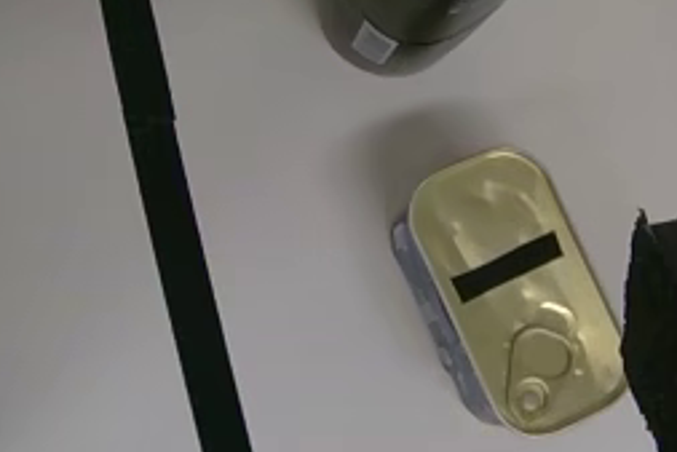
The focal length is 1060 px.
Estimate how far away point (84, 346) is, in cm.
39.2
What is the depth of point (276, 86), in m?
0.427
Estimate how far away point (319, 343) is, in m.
0.407
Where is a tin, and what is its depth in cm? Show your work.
Pixel: (517, 300)
Edge pixels: (447, 169), (570, 424)
Span in the image = √((570 - 447)² + (424 - 169)²) = 283 px
Physical span ≈ 10.0 cm
Distance from the camera = focal length × physical span / span in the image = 1060 × 10.0 / 283 = 37.5 cm
